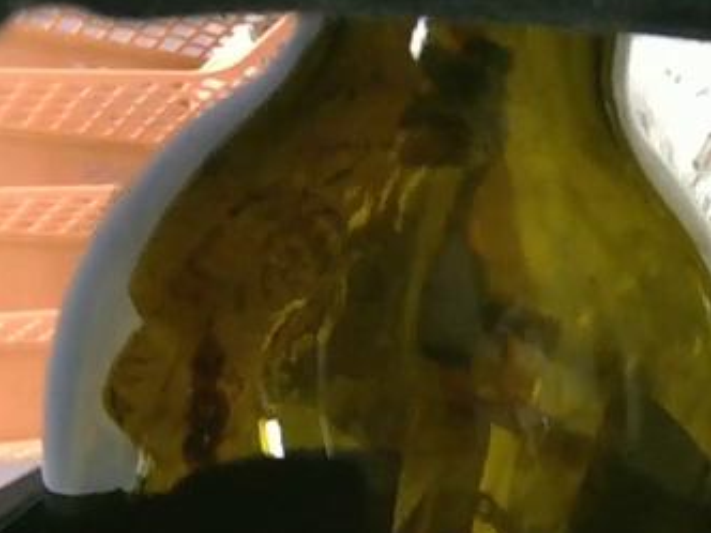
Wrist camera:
The z-distance from the camera to the spot at (596, 403) is 7.9 centimeters.
The spot at (315, 159) lies at roughly 8.1 centimeters from the camera.
Between the spot at (594, 146) and the spot at (305, 294), the distance is 2.9 centimeters.
The depth of the spot at (16, 242) is 68.9 centimeters.
From where the picture was taken, the spot at (191, 519) is about 8.0 centimeters away.
From the viewpoint of this photo, the spot at (305, 294) is 7.7 centimeters away.
